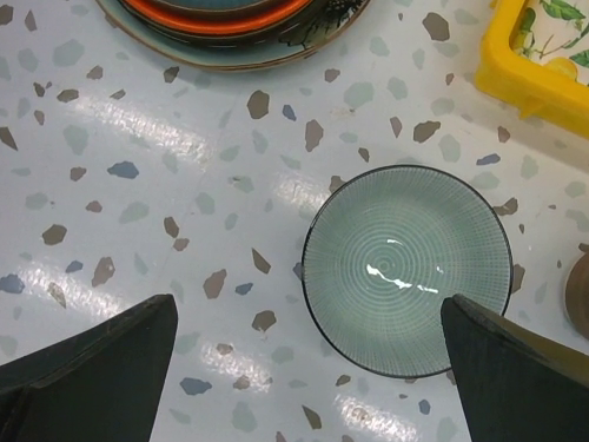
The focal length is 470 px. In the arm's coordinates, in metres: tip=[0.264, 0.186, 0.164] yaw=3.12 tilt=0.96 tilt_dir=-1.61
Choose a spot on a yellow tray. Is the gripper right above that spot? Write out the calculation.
Yellow tray: pixel (511, 78)
Where the gripper would land: (304, 297)
Offset right in the image ≈ 0.110 m
Offset up in the image ≈ 0.118 m
Image right, in the arm's axes = (cos(yaw), sin(yaw)) = (cos(3.12), sin(3.12)) = (-1.000, 0.022)
Image up, in the arm's axes = (-sin(yaw), cos(yaw)) = (-0.022, -1.000)
Move = offset right · image right + offset up · image up = 0.110 · (-1.000, 0.022) + 0.118 · (-0.022, -1.000) = (-0.113, -0.116) m
Goal = tip + move = (0.264, 0.186) + (-0.113, -0.116) = (0.151, 0.070) m
Distance to move = √((-0.113)² + (-0.116)²) = 0.162 m
Lined up (within 0.02 m)? 0.162 ≥ 0.02, so no
